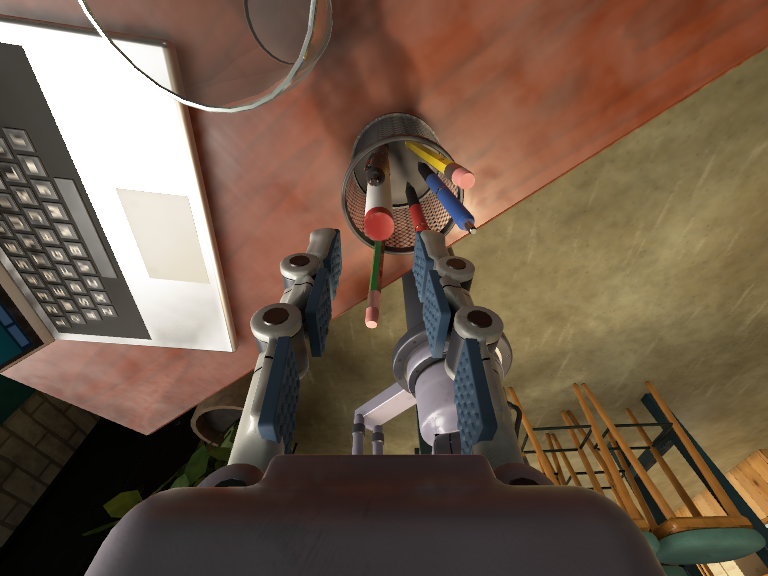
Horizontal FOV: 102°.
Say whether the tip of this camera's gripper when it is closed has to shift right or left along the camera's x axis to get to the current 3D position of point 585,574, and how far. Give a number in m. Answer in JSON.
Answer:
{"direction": "right", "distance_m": 0.028}

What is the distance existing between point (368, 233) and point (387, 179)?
0.216 ft

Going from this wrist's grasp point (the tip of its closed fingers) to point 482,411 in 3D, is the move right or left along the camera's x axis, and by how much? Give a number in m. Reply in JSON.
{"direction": "right", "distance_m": 0.026}

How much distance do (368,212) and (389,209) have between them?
0.013 m

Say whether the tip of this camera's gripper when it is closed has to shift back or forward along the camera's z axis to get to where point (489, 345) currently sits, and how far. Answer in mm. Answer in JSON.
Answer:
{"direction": "back", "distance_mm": 45}

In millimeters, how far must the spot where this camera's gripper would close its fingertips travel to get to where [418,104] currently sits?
191

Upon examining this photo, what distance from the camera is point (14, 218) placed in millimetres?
298

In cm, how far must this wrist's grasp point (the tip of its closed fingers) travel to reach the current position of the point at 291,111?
20.1

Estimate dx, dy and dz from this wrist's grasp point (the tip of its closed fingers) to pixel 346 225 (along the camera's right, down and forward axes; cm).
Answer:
(-3.6, -5.7, 18.5)

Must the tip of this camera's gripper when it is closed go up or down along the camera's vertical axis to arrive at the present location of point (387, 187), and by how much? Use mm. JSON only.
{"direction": "up", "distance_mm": 59}

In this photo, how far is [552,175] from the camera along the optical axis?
29.7 centimetres

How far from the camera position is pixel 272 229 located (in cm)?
32.7

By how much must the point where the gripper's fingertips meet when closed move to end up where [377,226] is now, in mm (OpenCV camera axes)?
(-1, -26, 35)

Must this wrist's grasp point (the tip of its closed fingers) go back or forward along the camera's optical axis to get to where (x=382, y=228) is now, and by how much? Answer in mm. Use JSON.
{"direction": "forward", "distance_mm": 36}

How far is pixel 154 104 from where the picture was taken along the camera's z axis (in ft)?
0.804

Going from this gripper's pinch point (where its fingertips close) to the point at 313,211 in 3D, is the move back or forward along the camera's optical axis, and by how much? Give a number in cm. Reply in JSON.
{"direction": "forward", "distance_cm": 17.6}

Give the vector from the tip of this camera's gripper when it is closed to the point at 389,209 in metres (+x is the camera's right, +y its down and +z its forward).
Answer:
(0.006, -0.037, 0.040)

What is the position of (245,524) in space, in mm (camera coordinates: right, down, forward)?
(-18, 31, 42)

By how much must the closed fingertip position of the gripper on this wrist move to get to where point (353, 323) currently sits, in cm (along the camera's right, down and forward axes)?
(-15.4, 19.1, 147.6)
